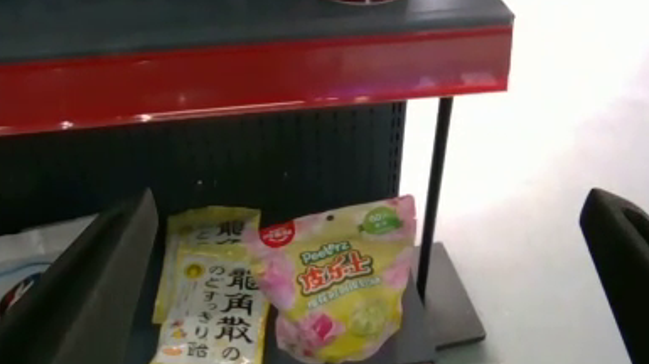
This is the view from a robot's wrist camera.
Can you tell me which is farther away, the snack bags at (317, 285) or the spot at (59, 172)?
[A] the snack bags at (317, 285) [B] the spot at (59, 172)
Answer:
B
Can you tell me which is farther away, the spot at (69, 273) or the spot at (417, 171)?
[A] the spot at (69, 273) [B] the spot at (417, 171)
Answer:
B
Can you tell me which is farther away, the spot at (228, 22) or the spot at (621, 86)?
[A] the spot at (621, 86) [B] the spot at (228, 22)
Answer:
A
